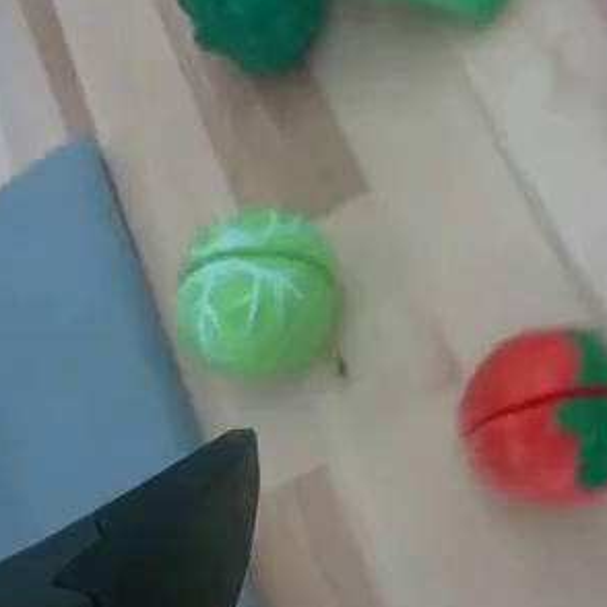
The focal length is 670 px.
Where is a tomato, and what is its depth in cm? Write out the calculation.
Position in the image: (544, 416)
Opposite edges: (523, 503), (569, 329)
Size in pixels = √((569 - 523)² + (503 - 329)²) = 180 px
True size ≈ 4.2 cm
Depth = focal length · true size / size in pixels = 670 · 4.2 / 180 = 15.6 cm
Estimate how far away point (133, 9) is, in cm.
27.9
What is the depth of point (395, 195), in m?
0.220
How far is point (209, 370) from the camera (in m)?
0.232
